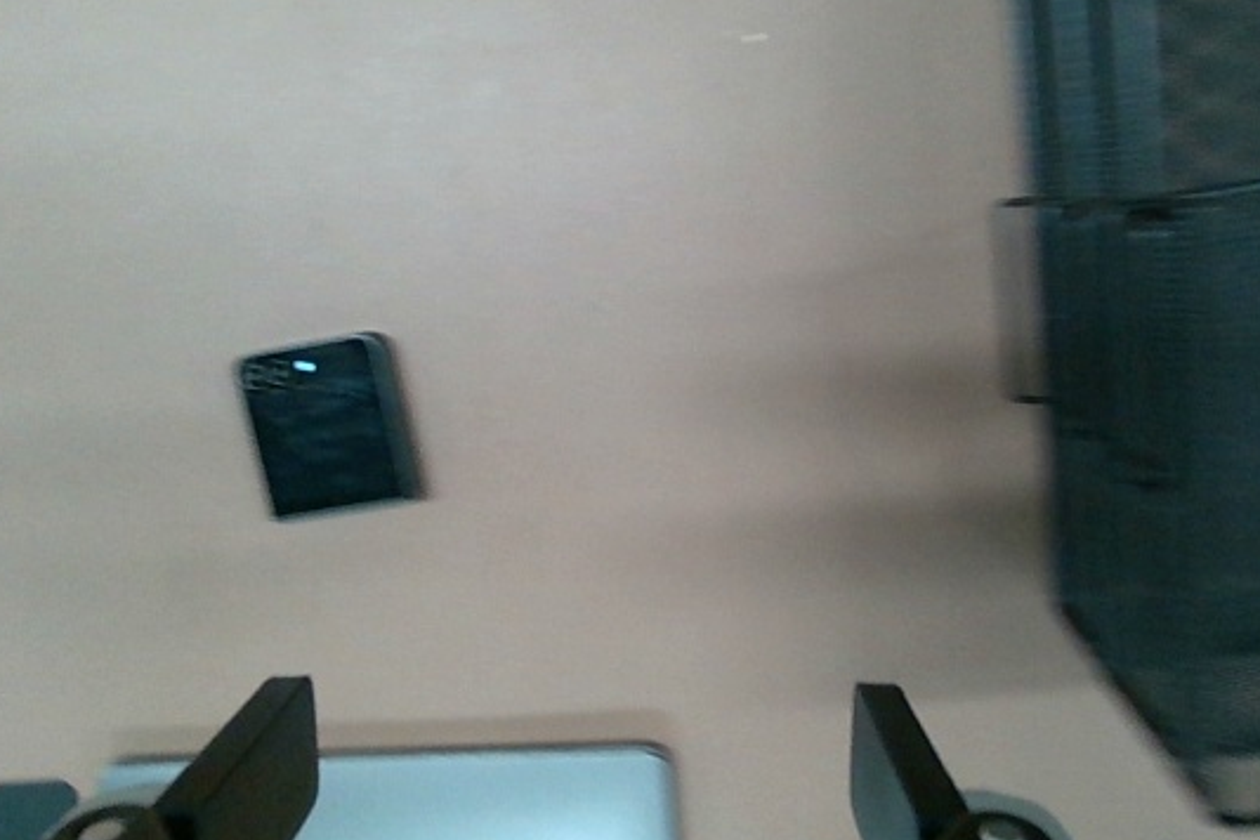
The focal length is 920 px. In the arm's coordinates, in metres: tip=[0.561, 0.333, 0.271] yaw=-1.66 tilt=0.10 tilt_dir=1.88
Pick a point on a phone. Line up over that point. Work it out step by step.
Phone: at (329, 416)
Spot straight below the gripper: (677, 412)
Error right in the image ≈ -0.167 m
Error up in the image ≈ -0.002 m
Image right, in the arm's axes = (cos(yaw), sin(yaw)) = (cos(-1.66), sin(-1.66)) = (-0.089, -0.996)
Image up, in the arm's axes = (-sin(yaw), cos(yaw)) = (0.996, -0.089)
Move = error right × image right + error up × image up = -0.167 × (-0.089, -0.996) + (-0.002) × (0.996, -0.089) = (0.013, 0.167) m
Target = tip + move = (0.561, 0.333) + (0.013, 0.167) = (0.574, 0.500) m
Distance to move = √(0.013² + 0.167²) = 0.168 m
Lined up before the move (within 0.02 m)? 0.168 ≥ 0.02, so no
